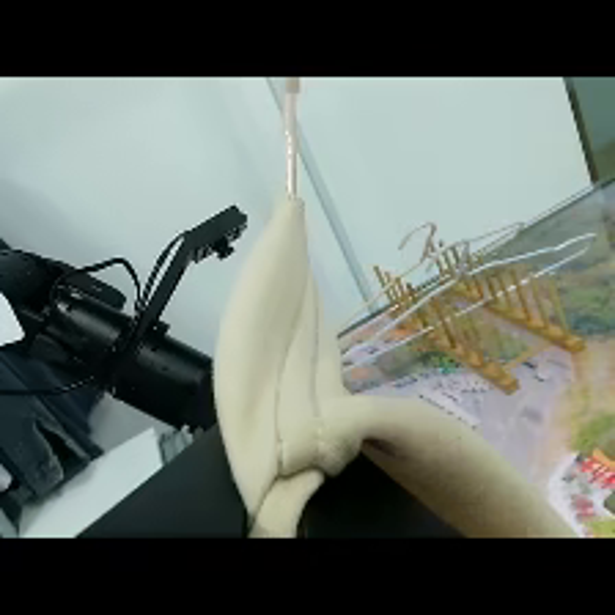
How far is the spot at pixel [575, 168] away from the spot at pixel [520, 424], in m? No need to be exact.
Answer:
0.7
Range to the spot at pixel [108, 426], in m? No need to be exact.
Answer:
1.4
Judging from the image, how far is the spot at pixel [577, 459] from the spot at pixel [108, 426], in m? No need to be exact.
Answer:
1.0
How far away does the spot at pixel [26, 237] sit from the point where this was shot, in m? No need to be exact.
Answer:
1.2
